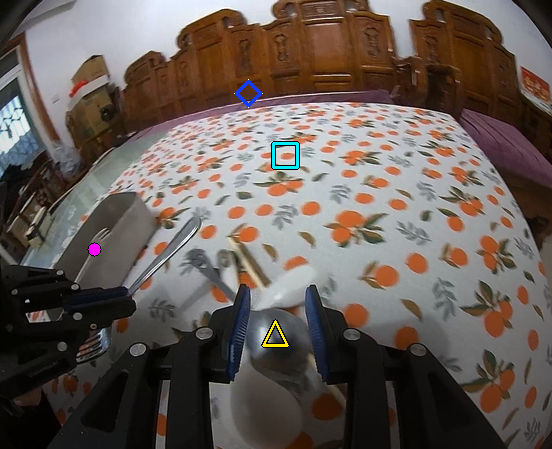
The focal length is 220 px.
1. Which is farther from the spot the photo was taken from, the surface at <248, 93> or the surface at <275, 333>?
The surface at <248, 93> lies farther out.
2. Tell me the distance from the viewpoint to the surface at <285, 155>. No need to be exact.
Its depth is about 34 centimetres.
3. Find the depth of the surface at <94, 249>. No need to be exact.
Close to 27 centimetres.
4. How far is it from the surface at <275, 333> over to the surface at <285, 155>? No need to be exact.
It's about 27 centimetres.
